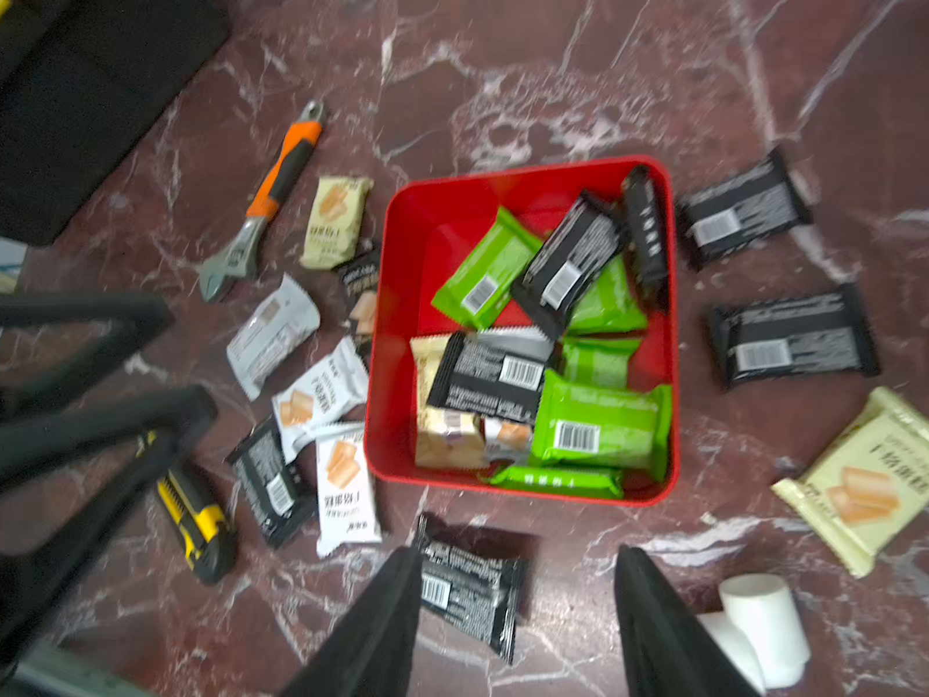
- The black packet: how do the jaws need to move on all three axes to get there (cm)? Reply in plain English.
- The fingertips will meet the black packet after a gripper-frame move of 2.7cm to the left, 15.3cm down and 9.6cm forward.
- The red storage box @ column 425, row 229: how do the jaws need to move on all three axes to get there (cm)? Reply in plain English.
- The fingertips will meet the red storage box after a gripper-frame move of 7.4cm to the left, 2.3cm up and 25.7cm forward.
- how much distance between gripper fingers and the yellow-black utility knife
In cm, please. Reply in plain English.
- The Euclidean distance from the gripper fingertips to the yellow-black utility knife is 35.4cm.
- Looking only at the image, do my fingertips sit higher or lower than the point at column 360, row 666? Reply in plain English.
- The fingertips are higher in the image.
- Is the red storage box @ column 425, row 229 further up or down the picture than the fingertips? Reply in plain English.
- The red storage box @ column 425, row 229 is further up in the picture.
